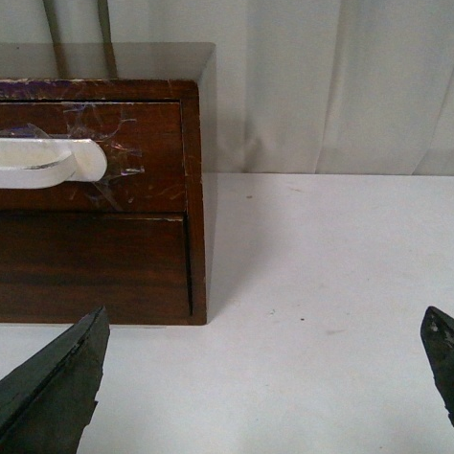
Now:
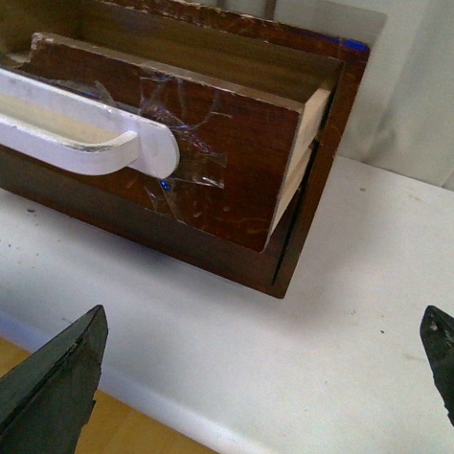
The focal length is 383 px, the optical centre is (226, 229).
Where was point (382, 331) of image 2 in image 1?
[302, 319]
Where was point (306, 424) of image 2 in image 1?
[261, 433]
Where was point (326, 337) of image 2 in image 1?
[255, 344]
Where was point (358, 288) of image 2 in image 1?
[271, 288]
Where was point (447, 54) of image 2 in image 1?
[277, 62]
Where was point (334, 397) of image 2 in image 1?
[279, 396]
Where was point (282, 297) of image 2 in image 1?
[204, 323]
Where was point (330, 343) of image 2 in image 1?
[261, 347]
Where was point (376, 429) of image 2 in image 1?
[323, 409]
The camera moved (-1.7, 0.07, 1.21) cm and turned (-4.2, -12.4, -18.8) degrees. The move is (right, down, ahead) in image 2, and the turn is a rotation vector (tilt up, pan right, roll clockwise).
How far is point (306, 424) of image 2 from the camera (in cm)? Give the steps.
Match in image 1: (261, 433)
Lens distortion: small
Corrected for the turn = (261, 433) rotated by (4.2, 12.4, 18.8) degrees = (279, 417)
Shift in x = 279 − 306 = -27 px
Pixels from centre = 279 − 226 = 53 px
Depth = (focal length × move right − pixels from centre × move ahead) / shift = (383 × (-1.7) − 53 × 1.21) / (-27) = (-651.1 − 64.13) / (-27) = -715.23 / (-27) = 26.5 cm
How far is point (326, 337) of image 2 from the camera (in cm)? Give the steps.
Match in image 1: (255, 344)
Lens distortion: small
Corrected for the turn = (255, 344) rotated by (4.2, 12.4, 18.8) degrees = (303, 334)
Shift in x = 303 − 326 = -23 px
Pixels from centre = 303 − 226 = 77 px
Depth = (focal length × move right − pixels from centre × move ahead) / shift = (383 × (-1.7) − 77 × 1.21) / (-23) = (-651.1 − 93.17) / (-23) = -744.27 / (-23) = 32.4 cm
